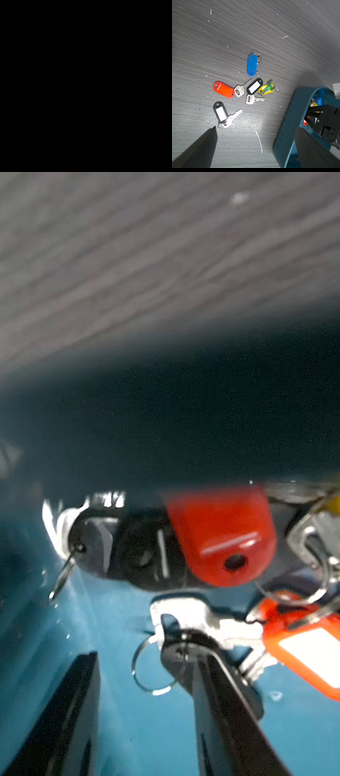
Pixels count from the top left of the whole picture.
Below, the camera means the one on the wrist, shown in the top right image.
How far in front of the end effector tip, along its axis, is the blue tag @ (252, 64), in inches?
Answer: around 6.0 inches
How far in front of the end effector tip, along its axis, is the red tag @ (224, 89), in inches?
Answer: around 4.5 inches
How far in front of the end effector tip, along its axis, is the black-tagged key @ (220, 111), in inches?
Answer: around 3.7 inches
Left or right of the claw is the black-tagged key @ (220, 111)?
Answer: left
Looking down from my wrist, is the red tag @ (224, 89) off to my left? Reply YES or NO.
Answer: YES
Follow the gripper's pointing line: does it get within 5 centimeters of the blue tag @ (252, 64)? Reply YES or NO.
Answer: YES
